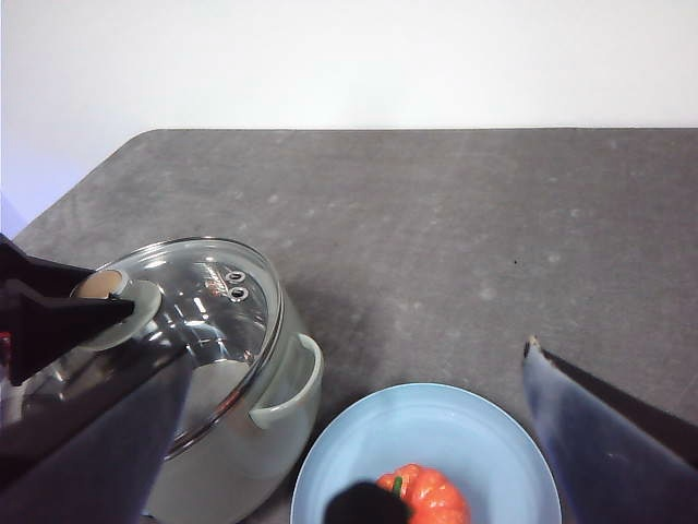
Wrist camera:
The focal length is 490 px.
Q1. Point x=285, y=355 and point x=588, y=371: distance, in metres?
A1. 0.272 meters

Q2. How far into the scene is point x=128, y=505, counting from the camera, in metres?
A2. 0.100 meters

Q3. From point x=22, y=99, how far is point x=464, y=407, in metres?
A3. 1.157 meters

